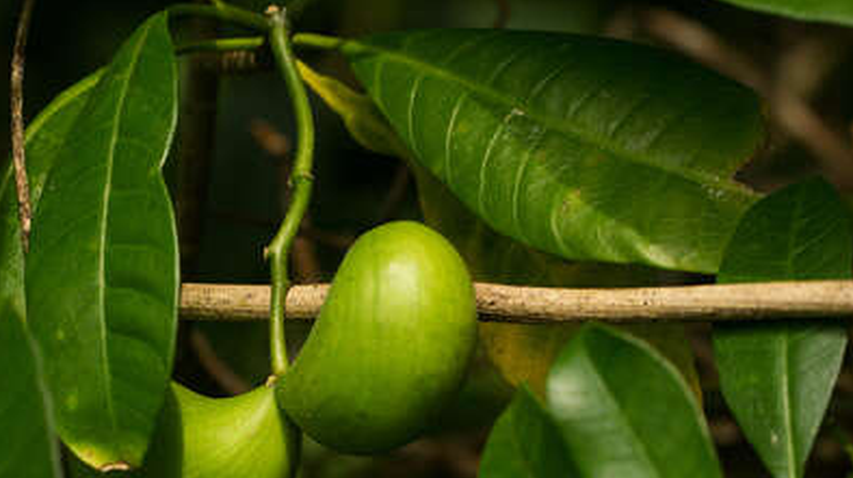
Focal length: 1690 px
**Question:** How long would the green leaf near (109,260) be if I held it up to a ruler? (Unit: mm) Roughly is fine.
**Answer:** 127 millimetres, roughly.

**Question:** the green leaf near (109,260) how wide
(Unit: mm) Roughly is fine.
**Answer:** Somewhere near 40 millimetres.

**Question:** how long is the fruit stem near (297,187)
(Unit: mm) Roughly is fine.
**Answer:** That's around 114 millimetres.

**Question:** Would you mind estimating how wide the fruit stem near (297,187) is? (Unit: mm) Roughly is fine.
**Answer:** Probably around 5 millimetres.

